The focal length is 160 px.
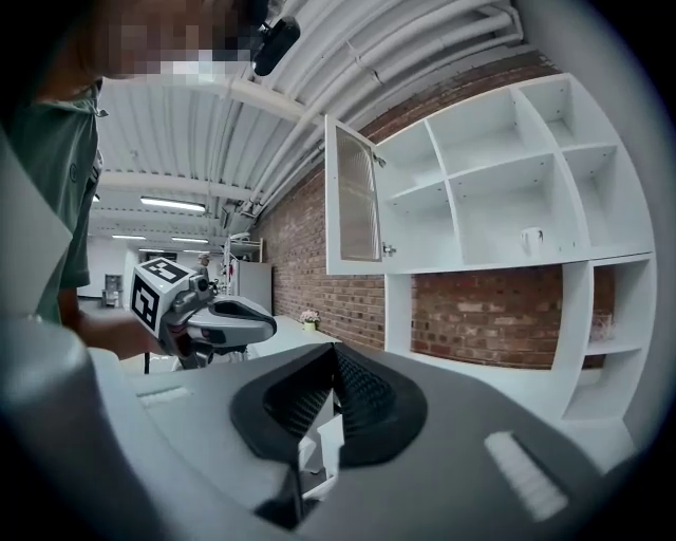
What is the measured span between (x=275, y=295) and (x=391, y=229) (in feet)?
6.739

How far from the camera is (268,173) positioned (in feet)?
5.252

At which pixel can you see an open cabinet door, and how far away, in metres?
(354, 196), 0.544 metres

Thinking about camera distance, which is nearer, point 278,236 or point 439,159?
point 439,159

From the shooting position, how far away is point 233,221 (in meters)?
3.043

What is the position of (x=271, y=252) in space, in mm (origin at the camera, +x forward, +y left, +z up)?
(2422, 991, 252)

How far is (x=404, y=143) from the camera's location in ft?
2.044

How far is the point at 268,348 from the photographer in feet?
3.356

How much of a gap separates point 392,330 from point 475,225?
1.885 ft

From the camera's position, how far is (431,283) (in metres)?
0.747

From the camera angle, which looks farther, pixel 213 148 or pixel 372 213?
pixel 213 148

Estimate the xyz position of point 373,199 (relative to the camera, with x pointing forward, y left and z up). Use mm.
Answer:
(606, -155, 277)

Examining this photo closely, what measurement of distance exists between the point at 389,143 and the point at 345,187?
0.406 metres

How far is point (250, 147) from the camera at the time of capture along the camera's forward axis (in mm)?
1533

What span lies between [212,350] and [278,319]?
177.6 centimetres

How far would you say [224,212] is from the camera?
2.658 metres

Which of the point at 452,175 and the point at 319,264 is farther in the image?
the point at 319,264

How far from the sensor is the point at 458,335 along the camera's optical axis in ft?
2.044
